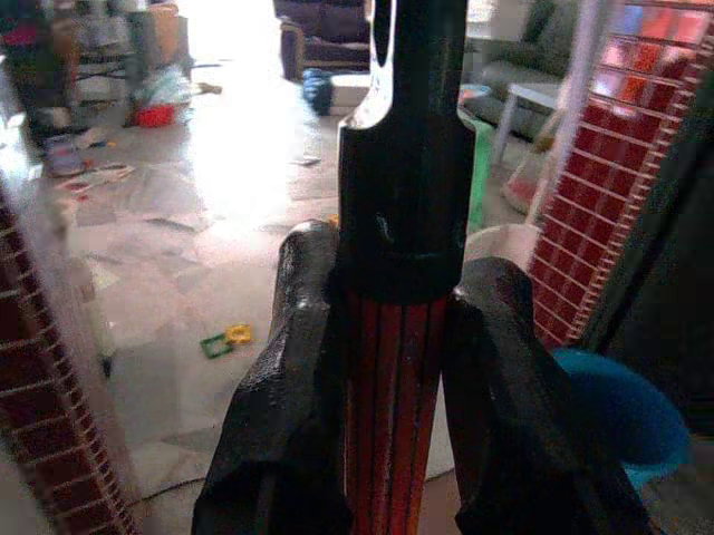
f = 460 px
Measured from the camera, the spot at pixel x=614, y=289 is 92.0 cm away.
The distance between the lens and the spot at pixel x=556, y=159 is 104.9 cm.
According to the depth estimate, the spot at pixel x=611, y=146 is 82.5 cm from the camera.
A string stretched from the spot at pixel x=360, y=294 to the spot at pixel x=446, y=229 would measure 1.8 cm.
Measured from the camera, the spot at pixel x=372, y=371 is 8.6 cm away.
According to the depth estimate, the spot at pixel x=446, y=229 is 7.2 cm from the camera.
